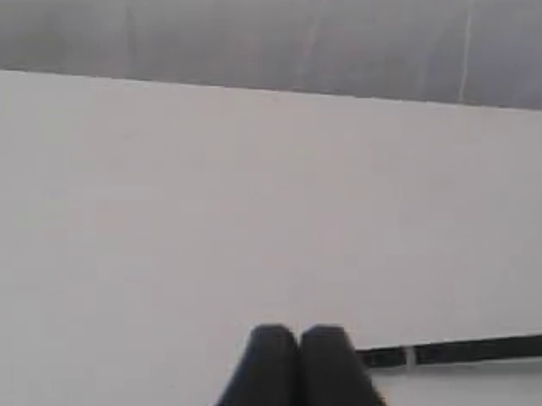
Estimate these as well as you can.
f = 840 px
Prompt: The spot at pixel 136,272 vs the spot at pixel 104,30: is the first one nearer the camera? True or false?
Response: true

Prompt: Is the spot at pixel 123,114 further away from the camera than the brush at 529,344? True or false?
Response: true

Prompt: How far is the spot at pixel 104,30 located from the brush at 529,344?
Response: 51.7 centimeters

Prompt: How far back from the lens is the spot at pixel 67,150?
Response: 62.3 centimeters.

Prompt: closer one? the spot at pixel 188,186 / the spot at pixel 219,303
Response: The spot at pixel 219,303 is closer to the camera.

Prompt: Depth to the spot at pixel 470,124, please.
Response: Depth: 70.0 centimeters.

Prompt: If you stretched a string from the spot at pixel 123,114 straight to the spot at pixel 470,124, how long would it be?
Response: It's about 28.7 centimeters.

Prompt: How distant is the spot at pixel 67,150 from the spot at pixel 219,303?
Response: roughly 21.8 centimeters

